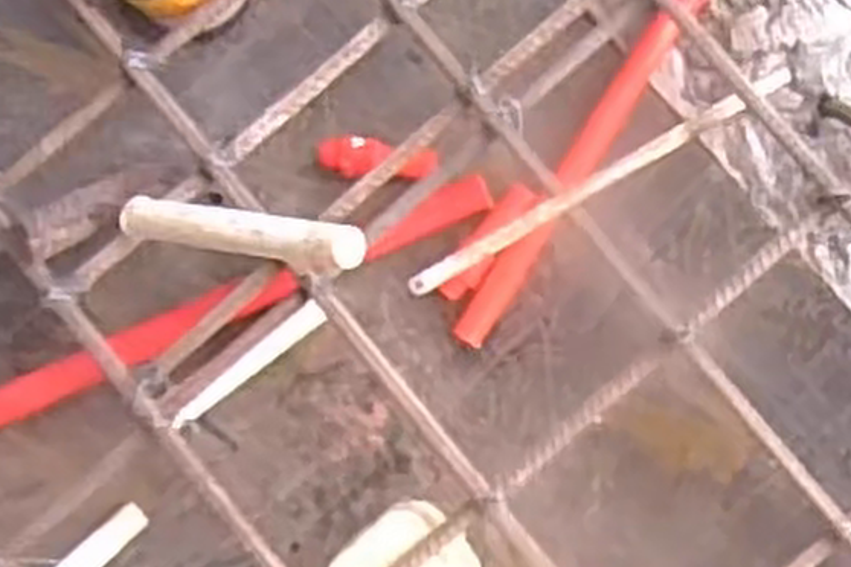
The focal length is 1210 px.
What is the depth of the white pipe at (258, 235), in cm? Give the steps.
Edges: (119, 218), (365, 255)
Real size ≈ 15.1 cm
Size in pixels = √((365 − 119)² + (255 − 218)²) = 249 px
Depth = focal length × real size ÷ size in pixels = 1210 × 15.1 ÷ 249 = 73.4 cm
